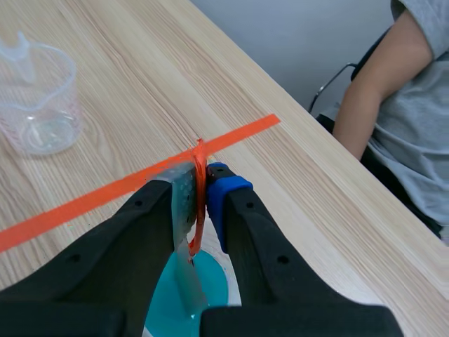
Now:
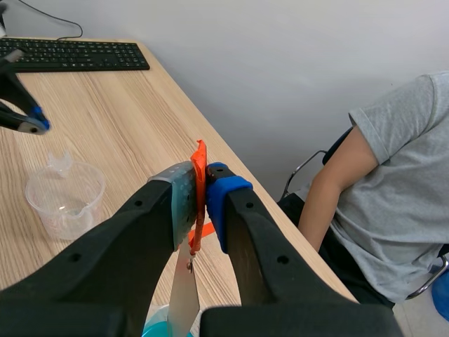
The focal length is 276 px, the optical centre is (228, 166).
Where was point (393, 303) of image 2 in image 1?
[441, 227]
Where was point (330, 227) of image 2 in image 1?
[367, 146]
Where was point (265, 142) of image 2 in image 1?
[282, 63]
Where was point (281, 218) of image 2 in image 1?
[315, 128]
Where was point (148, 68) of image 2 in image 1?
out of view
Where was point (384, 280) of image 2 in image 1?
[434, 202]
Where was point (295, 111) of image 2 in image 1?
[317, 17]
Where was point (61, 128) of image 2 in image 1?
[24, 28]
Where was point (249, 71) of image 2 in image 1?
out of view
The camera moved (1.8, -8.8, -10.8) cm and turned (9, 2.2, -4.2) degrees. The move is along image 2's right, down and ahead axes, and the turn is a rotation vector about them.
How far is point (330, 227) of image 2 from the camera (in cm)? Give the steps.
In image 1: (367, 146)
Lens distortion: small
Without the rotation = (367, 146) rotated by (-9, -2.2, 4.2) degrees = (354, 199)
Disparity in y = 199 - 227 = -28 px
Pixels from centre = 199 - 166 = 33 px
Depth = (focal length × move down - pixels from centre × move ahead) / disparity = (276 × (-8.8) - 33 × (-10.8)) / (-28) = (-2428.8 - (-356.4)) / (-28) = -2072.4 / (-28) = 74.0 cm
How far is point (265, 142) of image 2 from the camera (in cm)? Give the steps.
In image 1: (282, 63)
Lens distortion: small
Without the rotation = (282, 63) rotated by (-9, -2.2, 4.2) degrees = (274, 114)
Disparity in y = 114 - 142 = -28 px
Pixels from centre = 114 - 166 = -52 px
Depth = (focal length × move down - pixels from centre × move ahead) / disparity = (276 × (-8.8) - (-52) × (-10.8)) / (-28) = (-2428.8 - 561.6) / (-28) = -2990.4 / (-28) = 106.8 cm
